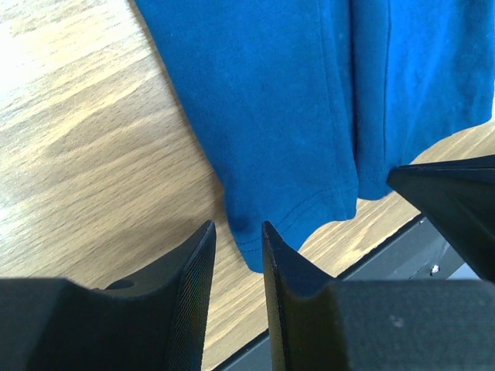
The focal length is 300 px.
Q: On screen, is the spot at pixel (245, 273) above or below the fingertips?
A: below
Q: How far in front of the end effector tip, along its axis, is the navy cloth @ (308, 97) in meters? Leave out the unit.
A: 0.054
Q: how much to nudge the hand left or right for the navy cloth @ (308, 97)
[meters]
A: right: 0.036
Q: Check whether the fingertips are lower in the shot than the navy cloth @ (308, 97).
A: yes
